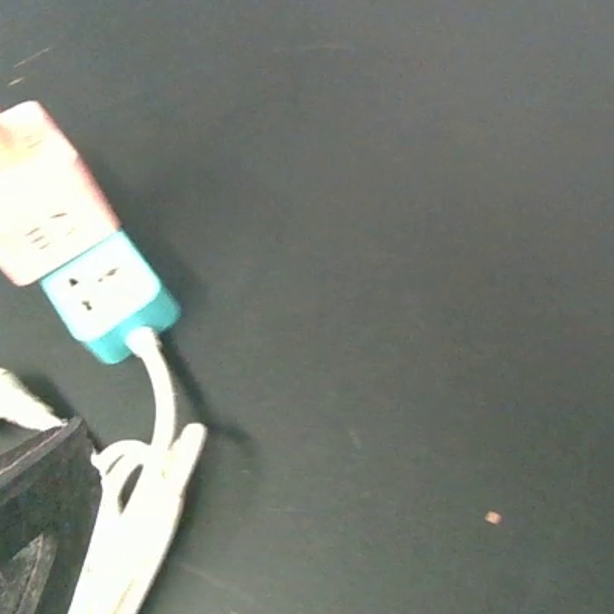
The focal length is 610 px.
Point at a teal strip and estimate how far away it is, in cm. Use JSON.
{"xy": [107, 302], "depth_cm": 30.4}
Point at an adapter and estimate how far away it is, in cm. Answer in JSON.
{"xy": [10, 191], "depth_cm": 28.1}
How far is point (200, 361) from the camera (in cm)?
32.6
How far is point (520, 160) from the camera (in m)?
0.38
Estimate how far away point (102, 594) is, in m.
0.25
